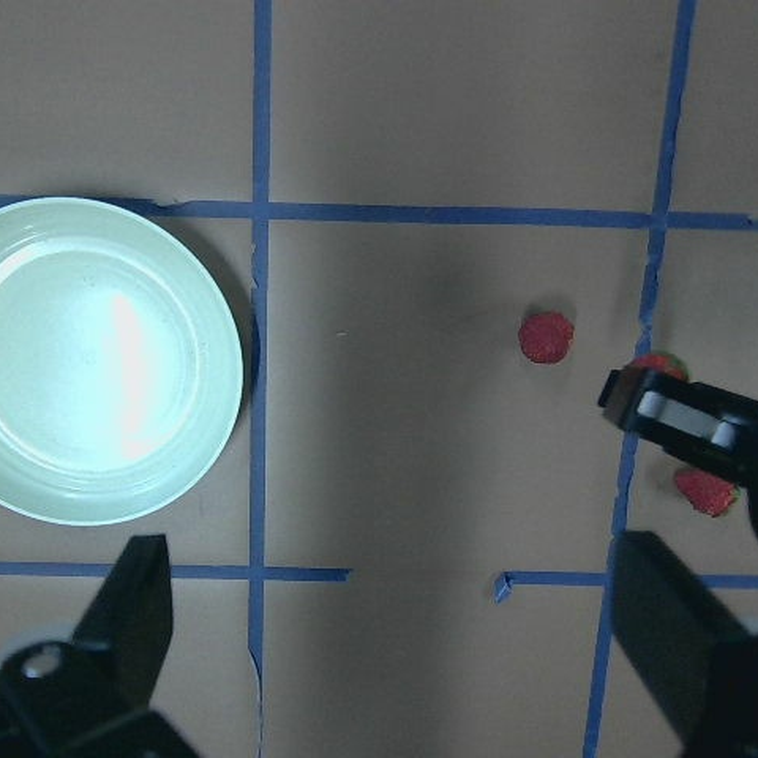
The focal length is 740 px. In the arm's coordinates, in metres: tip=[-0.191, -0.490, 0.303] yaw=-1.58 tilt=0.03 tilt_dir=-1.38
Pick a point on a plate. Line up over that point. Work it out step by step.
Plate: at (76, 362)
Going straight down, the gripper lands at: (352, 341)
Error right in the image ≈ -0.168 m
Error up in the image ≈ -0.008 m
Image right, in the arm's axes = (cos(yaw), sin(yaw)) = (cos(-1.58), sin(-1.58)) = (-0.009, -1.000)
Image up, in the arm's axes = (-sin(yaw), cos(yaw)) = (1.000, -0.009)
Move = error right * image right + error up * image up = -0.168 * (-0.009, -1.000) + (-0.008) * (1.000, -0.009) = (-0.006, 0.168) m
Goal = tip + move = (-0.191, -0.490) + (-0.006, 0.168) = (-0.197, -0.322) m
Length of the move = sqrt((-0.006)^2 + 0.168^2) = 0.168 m
Already lined up (within 0.02 m)? 0.168 >= 0.02, so no
